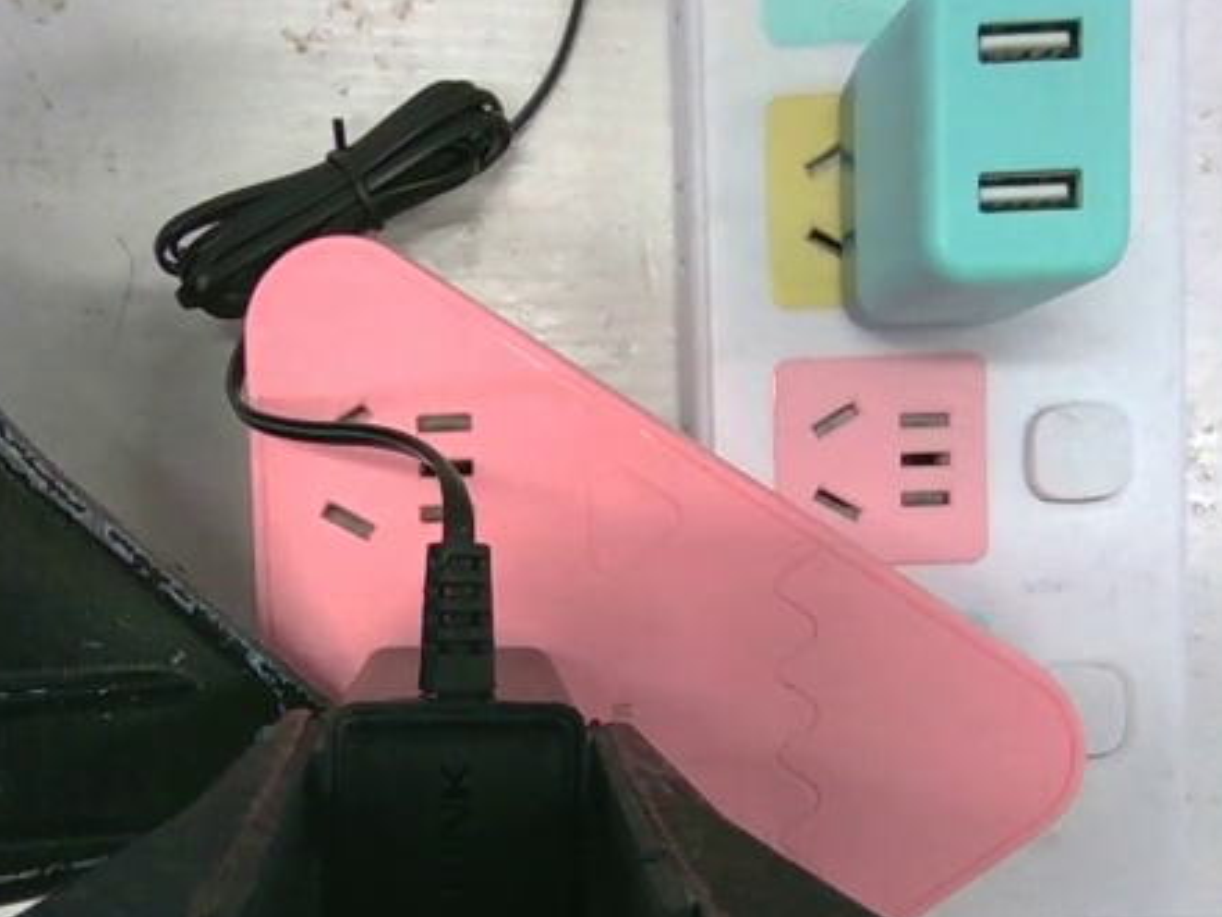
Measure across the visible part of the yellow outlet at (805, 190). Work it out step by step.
Real size ≈ 3.4 cm
Edges: (802, 95), (810, 308)
Apparent size = sqrt((810 - 802)^2 + (308 - 95)^2) = 213 px
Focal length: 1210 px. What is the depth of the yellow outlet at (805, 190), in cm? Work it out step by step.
Depth = focal length * real size / apparent size = 1210 * 3.4 / 213 = 19.3 cm
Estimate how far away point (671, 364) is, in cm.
22.4
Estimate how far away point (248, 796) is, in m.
0.11
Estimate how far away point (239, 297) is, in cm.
21.3
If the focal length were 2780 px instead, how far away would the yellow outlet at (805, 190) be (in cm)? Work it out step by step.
Depth = focal length * real size / apparent size = 2780 * 3.4 / 213 = 44.4 cm
